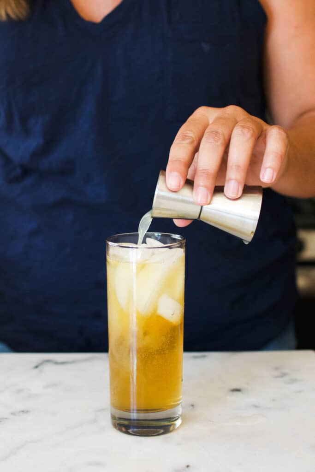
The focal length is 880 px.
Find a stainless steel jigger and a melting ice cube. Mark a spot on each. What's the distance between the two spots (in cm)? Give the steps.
Stainless steel jigger: at (213, 212), depth: about 66.2 cm
Melting ice cube: at (169, 309), depth: about 66.7 cm
Difference across the image: about 8.1 cm
Depth difference = 66.7 - 66.2 = 0.5 cm
Straight-line distance = sqrt(difference across the image^2 + depth difference^2) = sqrt(8.1^2 + 0.5^2) = 8.1 cm
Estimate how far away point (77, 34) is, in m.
0.900
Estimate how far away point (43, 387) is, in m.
0.752
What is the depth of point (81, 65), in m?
0.903
